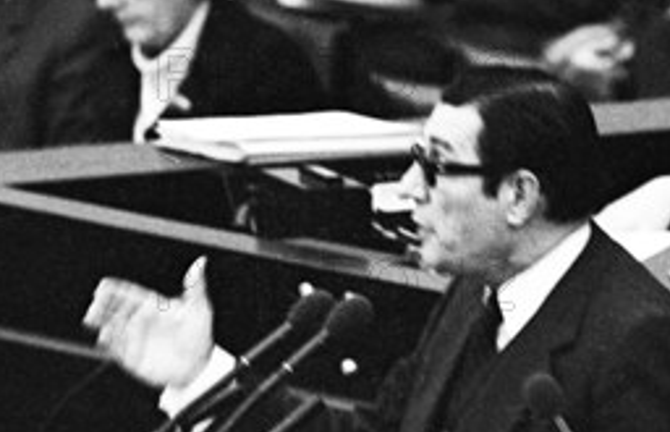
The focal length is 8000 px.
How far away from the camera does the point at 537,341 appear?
894 centimetres

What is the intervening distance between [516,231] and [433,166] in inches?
5.4

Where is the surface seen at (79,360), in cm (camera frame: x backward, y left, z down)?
(-1147, 37, 21)

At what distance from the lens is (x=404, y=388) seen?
9393 millimetres

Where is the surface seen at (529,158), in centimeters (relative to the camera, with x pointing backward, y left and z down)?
(-894, -22, -6)

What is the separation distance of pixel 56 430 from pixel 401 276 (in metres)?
0.79

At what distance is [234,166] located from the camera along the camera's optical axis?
1160 cm

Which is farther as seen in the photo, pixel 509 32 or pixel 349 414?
pixel 509 32

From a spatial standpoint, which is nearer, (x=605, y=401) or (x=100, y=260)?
(x=605, y=401)

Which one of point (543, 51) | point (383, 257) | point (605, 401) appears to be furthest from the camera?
point (543, 51)

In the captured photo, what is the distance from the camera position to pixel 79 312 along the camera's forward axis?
1144 cm

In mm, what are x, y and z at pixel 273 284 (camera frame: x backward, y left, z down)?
(-11019, 85, 94)

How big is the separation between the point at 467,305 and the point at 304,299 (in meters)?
0.53

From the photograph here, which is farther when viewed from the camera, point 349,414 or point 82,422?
point 82,422

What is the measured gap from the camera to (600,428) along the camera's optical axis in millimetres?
8633

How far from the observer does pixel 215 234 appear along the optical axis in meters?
11.2

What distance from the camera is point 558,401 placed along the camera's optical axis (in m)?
8.14

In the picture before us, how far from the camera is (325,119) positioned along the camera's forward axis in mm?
11750

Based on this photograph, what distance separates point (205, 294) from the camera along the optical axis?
33.2 feet

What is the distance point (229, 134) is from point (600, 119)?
3.88ft

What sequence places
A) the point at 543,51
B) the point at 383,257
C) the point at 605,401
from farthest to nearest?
the point at 543,51, the point at 383,257, the point at 605,401

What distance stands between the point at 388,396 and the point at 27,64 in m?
3.54

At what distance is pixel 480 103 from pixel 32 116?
4013 millimetres
